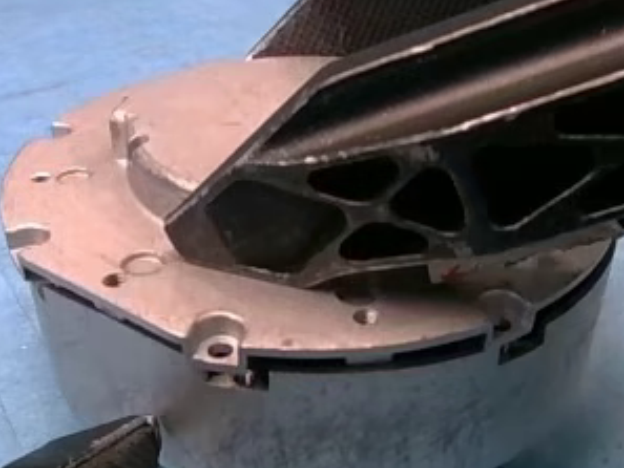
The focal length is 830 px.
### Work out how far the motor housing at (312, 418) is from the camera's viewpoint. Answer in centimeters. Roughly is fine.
10

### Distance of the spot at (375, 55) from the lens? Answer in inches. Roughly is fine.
4

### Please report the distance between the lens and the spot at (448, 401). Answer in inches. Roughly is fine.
4

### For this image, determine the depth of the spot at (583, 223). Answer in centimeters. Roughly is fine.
9

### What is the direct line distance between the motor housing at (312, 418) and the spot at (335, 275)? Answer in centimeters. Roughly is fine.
2

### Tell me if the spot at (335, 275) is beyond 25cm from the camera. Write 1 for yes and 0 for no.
0

